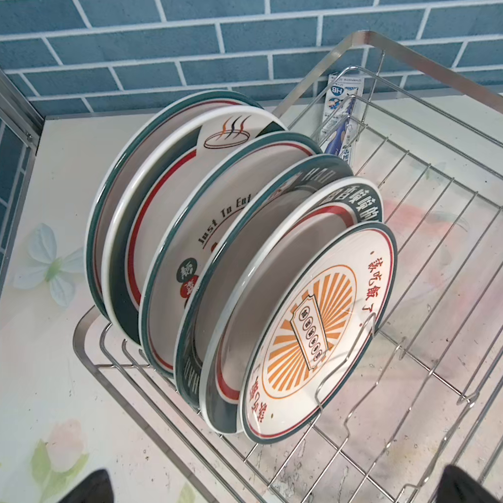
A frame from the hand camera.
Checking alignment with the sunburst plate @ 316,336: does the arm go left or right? right
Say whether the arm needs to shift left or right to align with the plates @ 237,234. left
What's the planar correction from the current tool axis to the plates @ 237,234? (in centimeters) left: 1.7cm; up: 3.2cm
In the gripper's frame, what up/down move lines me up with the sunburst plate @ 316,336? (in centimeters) down: 6.1cm
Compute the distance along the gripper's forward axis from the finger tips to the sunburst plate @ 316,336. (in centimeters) 15.8cm
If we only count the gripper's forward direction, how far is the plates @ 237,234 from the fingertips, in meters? 0.112m
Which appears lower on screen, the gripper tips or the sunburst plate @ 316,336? the gripper tips
